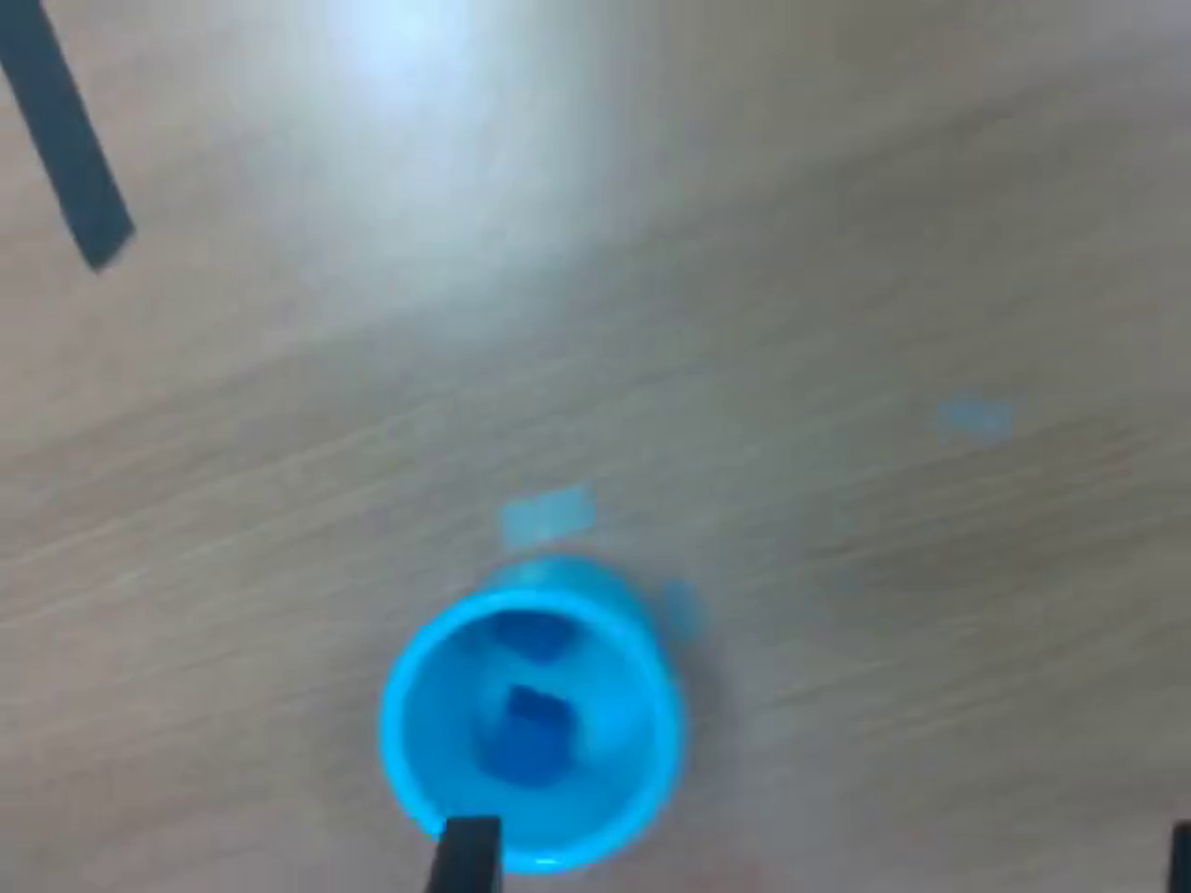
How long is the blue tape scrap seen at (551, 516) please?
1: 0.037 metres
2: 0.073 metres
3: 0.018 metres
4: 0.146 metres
1: 0.037 metres
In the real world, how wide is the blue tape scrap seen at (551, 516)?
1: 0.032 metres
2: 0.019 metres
2: 0.019 metres
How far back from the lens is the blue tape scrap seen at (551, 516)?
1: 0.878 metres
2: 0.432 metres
2: 0.432 metres
